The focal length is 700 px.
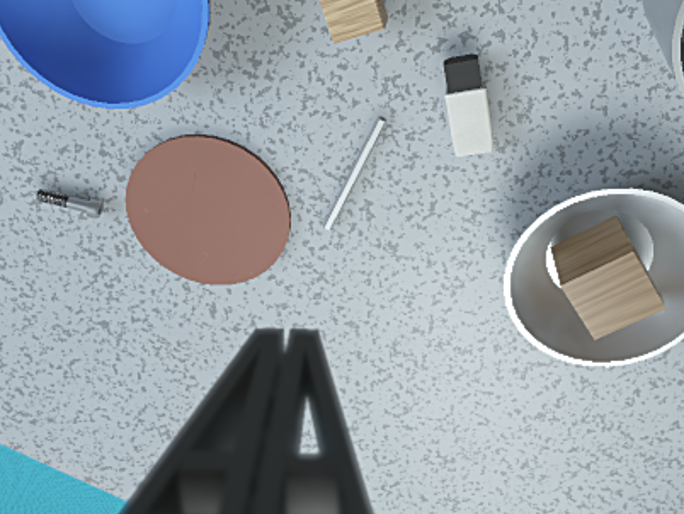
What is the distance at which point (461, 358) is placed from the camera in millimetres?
466

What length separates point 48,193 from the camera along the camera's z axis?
0.43 metres

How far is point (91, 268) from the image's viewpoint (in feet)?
1.53

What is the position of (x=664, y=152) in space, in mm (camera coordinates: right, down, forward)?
(178, -58, 377)

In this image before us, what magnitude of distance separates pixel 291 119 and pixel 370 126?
4.5 cm

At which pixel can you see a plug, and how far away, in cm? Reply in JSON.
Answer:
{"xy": [467, 106], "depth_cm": 36.3}

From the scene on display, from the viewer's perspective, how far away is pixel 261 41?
37.5cm

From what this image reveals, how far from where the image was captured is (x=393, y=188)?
1.342 ft

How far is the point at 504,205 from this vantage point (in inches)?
15.96

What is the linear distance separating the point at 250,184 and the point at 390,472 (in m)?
0.25

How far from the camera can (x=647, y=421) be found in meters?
0.47

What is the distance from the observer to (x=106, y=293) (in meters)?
0.47

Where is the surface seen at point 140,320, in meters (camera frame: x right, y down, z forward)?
(-0.135, 0.042, 0.483)

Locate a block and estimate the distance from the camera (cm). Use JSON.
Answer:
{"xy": [353, 5], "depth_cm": 33.3}
